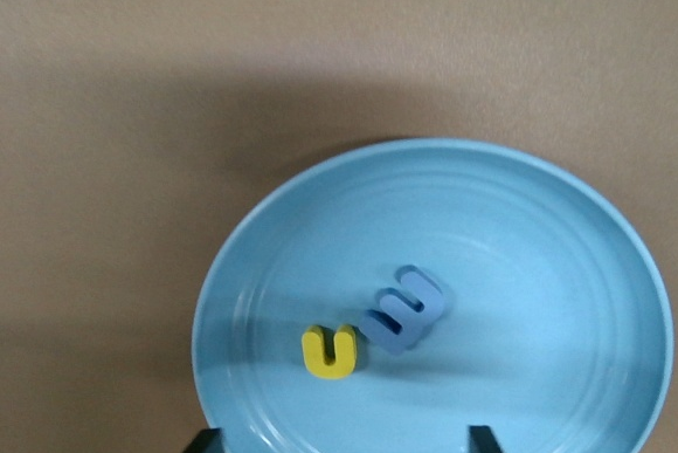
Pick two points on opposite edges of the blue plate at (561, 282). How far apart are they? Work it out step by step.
True span ≈ 19.3 cm
Edge pixels: (205, 413), (657, 268)
Span in pixels = √((657 - 205)² + (413 - 268)²) = 475 px
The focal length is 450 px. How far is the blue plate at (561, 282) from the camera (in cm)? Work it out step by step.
Depth = focal length × true span / span in pixels = 450 × 19.3 / 475 = 18.3 cm
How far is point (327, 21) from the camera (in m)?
0.165
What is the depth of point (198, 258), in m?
0.199
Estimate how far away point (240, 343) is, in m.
0.200
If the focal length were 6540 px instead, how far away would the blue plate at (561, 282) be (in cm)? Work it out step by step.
Depth = focal length × true span / span in pixels = 6540 × 19.3 / 475 = 265.7 cm
